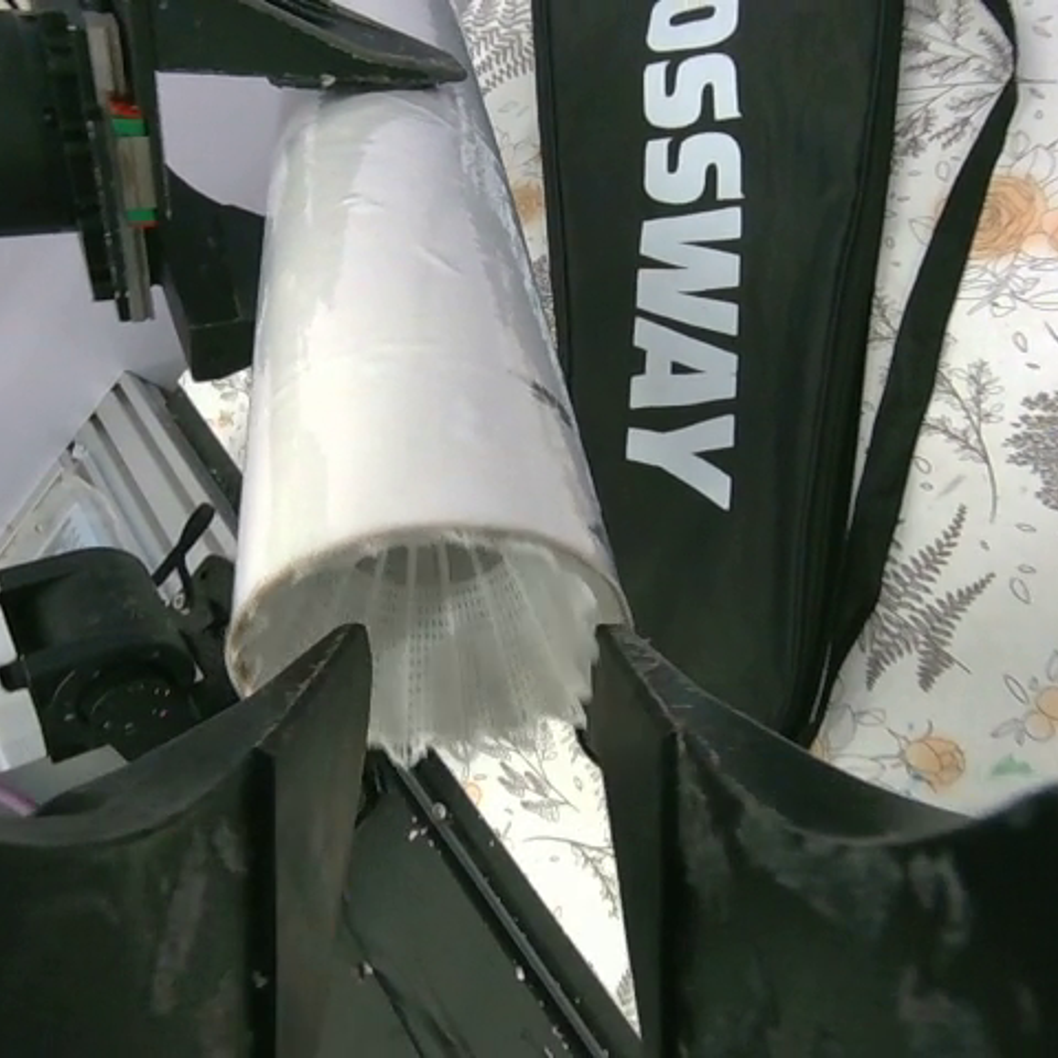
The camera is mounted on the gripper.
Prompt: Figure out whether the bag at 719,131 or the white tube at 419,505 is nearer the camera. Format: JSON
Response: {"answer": "white tube"}

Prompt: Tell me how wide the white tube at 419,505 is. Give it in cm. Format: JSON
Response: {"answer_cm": 6.1}

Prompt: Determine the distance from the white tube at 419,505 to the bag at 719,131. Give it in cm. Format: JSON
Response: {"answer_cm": 37.1}

